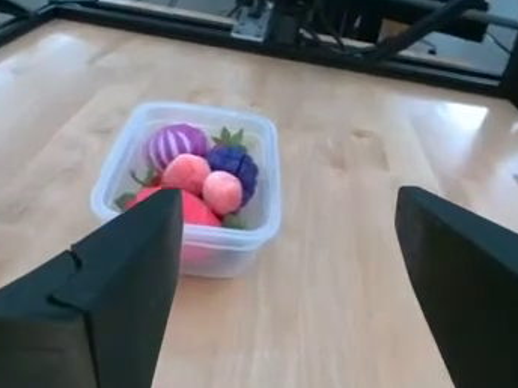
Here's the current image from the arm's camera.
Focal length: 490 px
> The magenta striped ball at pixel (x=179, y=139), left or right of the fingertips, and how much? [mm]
left by 67
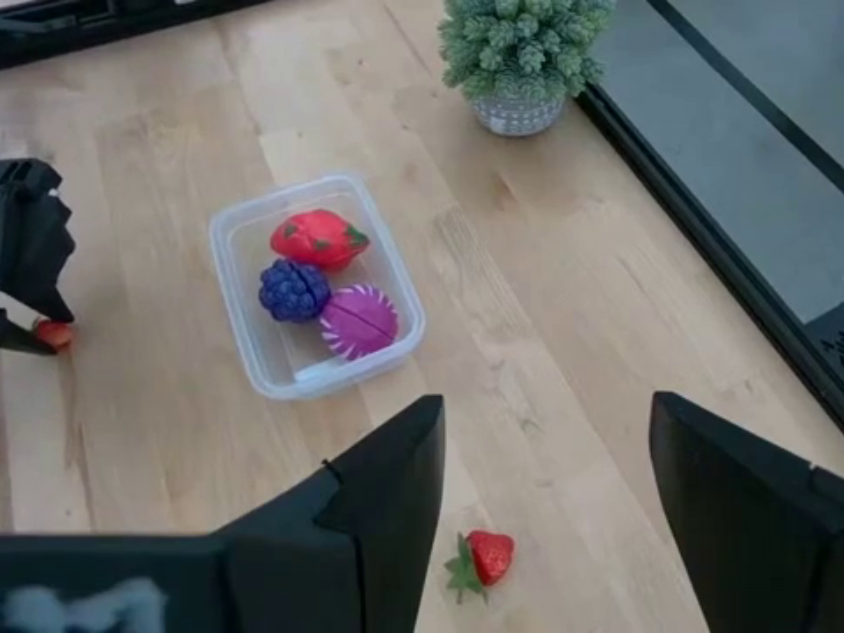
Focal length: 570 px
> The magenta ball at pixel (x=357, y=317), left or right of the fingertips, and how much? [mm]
left by 103
